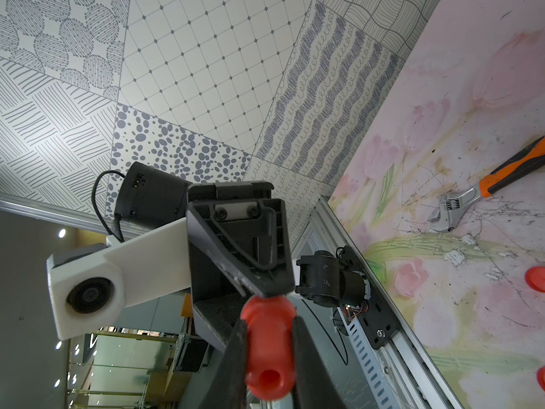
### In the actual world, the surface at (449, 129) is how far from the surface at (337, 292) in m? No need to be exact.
Approx. 0.33 m.

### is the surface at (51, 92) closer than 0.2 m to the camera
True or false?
False.

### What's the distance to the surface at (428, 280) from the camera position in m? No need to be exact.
Approx. 0.38 m.

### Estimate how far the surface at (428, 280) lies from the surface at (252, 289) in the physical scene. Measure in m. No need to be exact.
Approx. 0.39 m.

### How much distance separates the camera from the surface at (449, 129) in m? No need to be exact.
Approx. 0.41 m.

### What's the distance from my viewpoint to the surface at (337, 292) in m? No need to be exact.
Approx. 0.42 m.

